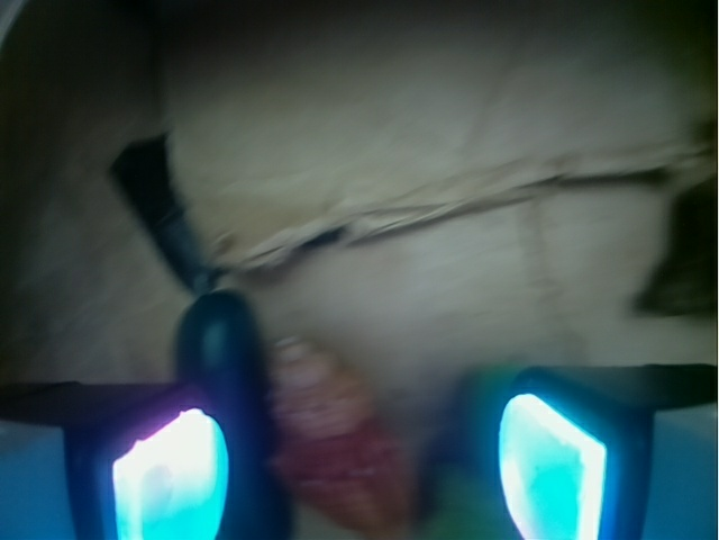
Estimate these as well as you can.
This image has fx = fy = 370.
What is the depth value of the orange-red ridged shell near x=338, y=444?
A: 0.050 m B: 0.029 m C: 0.085 m
C: 0.085 m
the depth at the plastic pickle near x=224, y=371?
A: 0.096 m B: 0.210 m C: 0.310 m D: 0.142 m
A: 0.096 m
Estimate the distance between the camera and the spot at pixel x=265, y=96.
A: 0.173 m B: 0.068 m C: 0.109 m D: 0.043 m
C: 0.109 m
So how far away from us is the spot at pixel x=495, y=180 in this picture?
A: 0.096 m B: 0.045 m
A: 0.096 m
What's the camera depth reading for the spot at pixel x=207, y=149?
A: 0.243 m B: 0.110 m
B: 0.110 m
What is the distance between the camera and the spot at pixel x=326, y=433?
A: 0.086 m B: 0.123 m
A: 0.086 m
